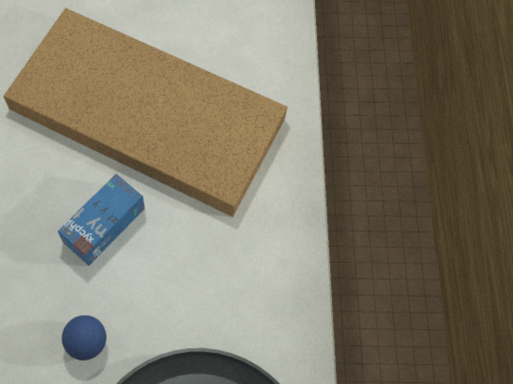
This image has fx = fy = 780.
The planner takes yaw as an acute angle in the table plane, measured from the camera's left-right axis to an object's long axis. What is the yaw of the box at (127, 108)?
26 deg

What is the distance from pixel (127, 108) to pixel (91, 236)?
14.0 cm

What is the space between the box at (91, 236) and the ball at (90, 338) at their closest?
5.2 cm

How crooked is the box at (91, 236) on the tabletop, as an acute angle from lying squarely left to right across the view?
50 deg

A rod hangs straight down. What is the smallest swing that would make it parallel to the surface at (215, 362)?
51 deg

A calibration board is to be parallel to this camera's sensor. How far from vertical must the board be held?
67 deg

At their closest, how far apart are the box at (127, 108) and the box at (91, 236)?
2.3 cm

